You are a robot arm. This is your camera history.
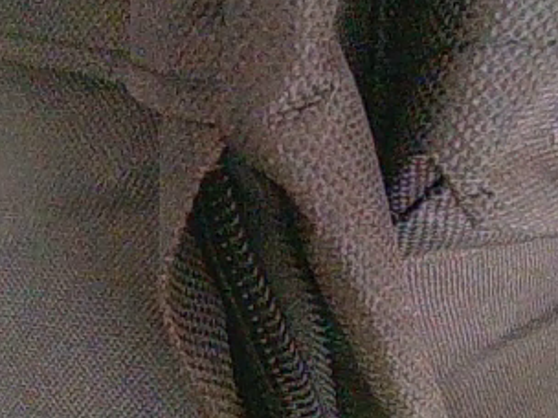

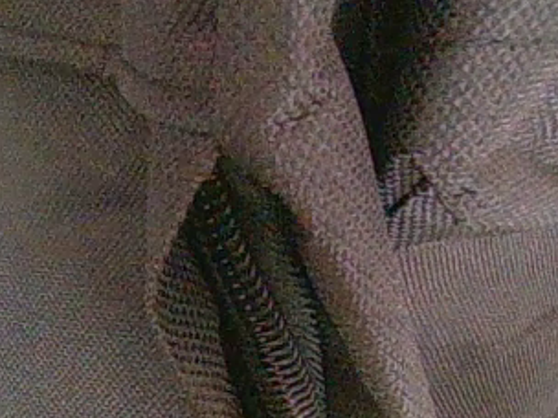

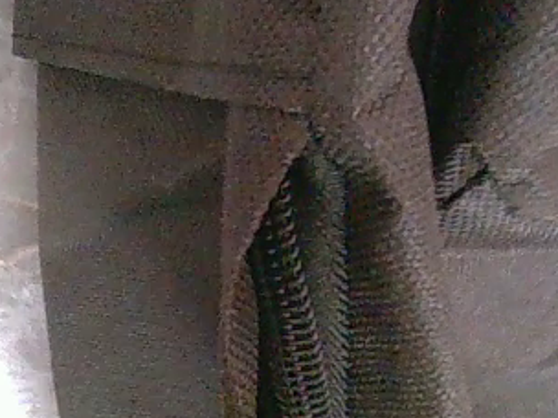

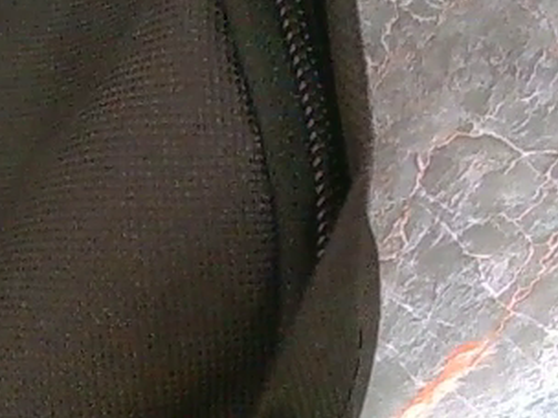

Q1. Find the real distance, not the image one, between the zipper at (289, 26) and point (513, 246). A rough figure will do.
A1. About 8 cm

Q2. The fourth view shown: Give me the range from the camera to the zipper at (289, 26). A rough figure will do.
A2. About 14 cm

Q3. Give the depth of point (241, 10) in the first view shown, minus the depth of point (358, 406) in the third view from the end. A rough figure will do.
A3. -2 cm

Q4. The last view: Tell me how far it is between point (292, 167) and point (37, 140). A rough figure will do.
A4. About 5 cm

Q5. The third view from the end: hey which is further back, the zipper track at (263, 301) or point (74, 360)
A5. Point (74, 360)

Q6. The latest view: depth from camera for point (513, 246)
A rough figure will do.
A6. About 18 cm

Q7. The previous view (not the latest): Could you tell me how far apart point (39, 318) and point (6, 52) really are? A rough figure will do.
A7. About 7 cm

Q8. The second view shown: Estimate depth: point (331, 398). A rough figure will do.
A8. About 9 cm

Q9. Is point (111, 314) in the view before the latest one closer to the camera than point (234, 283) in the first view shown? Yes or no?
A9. No

